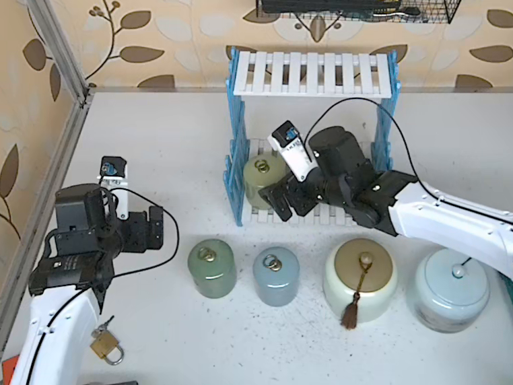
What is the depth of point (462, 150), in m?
1.105
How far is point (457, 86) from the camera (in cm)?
125.9
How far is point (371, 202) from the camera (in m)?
0.652
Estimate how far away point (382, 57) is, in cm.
89.5
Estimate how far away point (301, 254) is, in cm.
95.9
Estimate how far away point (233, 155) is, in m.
0.922
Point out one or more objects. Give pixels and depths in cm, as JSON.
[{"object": "brass padlock", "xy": [107, 340], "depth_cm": 85.1}]
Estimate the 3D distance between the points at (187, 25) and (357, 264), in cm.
64.8
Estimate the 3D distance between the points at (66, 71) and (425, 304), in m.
0.962
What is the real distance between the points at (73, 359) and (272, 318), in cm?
43.6
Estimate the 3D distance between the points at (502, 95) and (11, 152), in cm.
112.0
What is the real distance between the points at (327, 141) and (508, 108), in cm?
70.0
